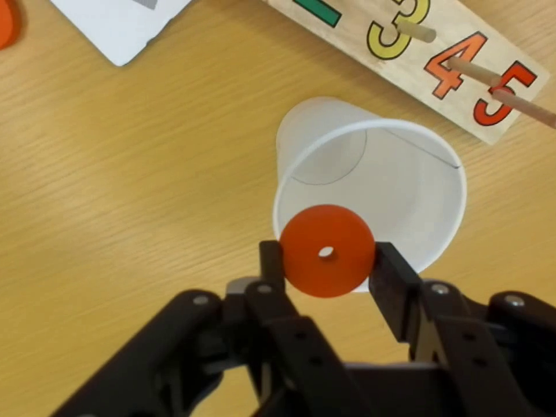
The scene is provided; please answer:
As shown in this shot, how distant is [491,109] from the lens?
0.278 meters

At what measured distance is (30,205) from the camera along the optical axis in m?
0.283

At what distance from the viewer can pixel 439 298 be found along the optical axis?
0.124 meters

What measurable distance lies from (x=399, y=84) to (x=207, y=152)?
127 millimetres

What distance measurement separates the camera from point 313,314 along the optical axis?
1.136 ft

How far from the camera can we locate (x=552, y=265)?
0.356 m

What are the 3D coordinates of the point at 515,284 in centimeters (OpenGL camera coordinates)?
(19.2, -6.2, -35.9)

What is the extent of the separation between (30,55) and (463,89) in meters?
0.259

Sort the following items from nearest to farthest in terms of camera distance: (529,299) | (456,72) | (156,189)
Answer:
1. (529,299)
2. (456,72)
3. (156,189)

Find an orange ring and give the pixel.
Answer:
[325,278]

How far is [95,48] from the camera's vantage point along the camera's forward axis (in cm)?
24.3

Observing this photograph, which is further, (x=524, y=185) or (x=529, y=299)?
(x=524, y=185)

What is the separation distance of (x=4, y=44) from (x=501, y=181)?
1.099 feet

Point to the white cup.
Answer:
(399,190)

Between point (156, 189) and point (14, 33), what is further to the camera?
point (156, 189)

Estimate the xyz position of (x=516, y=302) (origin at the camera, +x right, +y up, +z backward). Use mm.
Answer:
(66, -26, -122)

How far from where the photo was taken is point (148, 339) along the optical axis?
100 mm

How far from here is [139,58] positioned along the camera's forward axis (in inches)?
9.80

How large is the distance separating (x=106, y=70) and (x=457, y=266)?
0.960 feet
